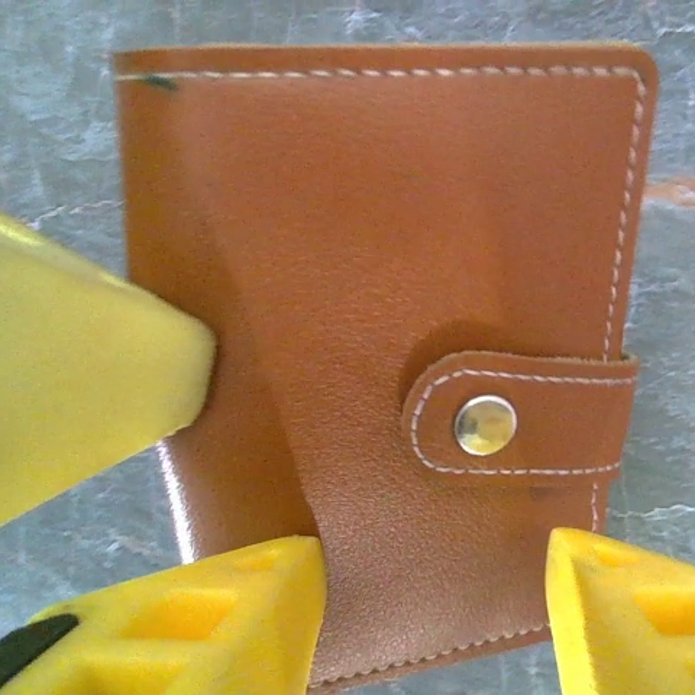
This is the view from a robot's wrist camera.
Along the hand's own axes, what displacement gets it to the brown leather card holder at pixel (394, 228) (m)? Leave out the unit. Positive means left and up and forward. 0.006, 0.052, 0.012
